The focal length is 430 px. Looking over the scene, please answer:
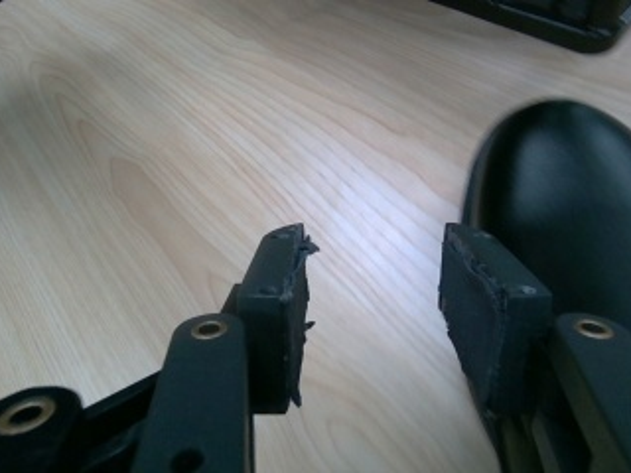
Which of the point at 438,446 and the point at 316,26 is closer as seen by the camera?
the point at 438,446

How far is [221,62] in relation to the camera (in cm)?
31.3

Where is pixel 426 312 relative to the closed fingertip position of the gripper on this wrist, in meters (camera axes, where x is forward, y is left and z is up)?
(0.074, -0.034, -0.025)

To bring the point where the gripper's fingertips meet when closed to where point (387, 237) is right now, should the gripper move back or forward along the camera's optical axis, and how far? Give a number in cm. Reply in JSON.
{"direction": "forward", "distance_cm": 9.7}

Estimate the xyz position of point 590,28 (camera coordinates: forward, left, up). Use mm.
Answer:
(218, -147, 111)

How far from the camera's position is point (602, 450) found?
50 mm

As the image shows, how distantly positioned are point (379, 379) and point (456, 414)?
0.033 metres

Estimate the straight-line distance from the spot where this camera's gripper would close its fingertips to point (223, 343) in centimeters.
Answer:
5.3

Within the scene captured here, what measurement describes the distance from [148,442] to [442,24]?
0.287 meters

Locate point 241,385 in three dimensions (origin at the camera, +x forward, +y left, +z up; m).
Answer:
(0.059, 0.010, -0.020)

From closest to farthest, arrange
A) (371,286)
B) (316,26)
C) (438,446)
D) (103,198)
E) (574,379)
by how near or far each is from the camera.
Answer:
1. (574,379)
2. (438,446)
3. (371,286)
4. (103,198)
5. (316,26)

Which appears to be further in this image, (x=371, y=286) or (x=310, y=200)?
(x=310, y=200)

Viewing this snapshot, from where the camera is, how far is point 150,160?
0.930ft

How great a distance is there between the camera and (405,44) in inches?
10.57

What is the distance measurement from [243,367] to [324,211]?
167mm

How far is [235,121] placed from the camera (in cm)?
27.8

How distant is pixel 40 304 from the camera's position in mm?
253

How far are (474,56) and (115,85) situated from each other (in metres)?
0.262

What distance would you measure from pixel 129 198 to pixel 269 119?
3.94 inches

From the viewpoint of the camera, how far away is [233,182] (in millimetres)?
253

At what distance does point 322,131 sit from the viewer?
0.830 feet

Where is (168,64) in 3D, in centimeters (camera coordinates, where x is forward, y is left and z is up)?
(33.0, 11.1, 13.1)

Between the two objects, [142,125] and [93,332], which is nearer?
[93,332]

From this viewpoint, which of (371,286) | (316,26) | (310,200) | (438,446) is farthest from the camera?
(316,26)

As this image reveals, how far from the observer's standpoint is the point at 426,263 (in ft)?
0.644

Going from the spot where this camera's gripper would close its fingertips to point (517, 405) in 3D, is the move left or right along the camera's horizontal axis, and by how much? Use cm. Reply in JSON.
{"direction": "right", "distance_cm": 2.1}

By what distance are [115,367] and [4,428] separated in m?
0.178
